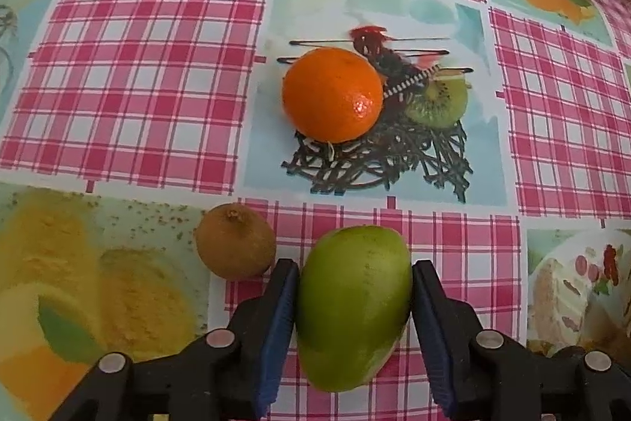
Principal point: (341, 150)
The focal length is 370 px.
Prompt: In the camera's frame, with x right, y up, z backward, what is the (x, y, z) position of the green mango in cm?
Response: (0.0, -4.3, -9.7)

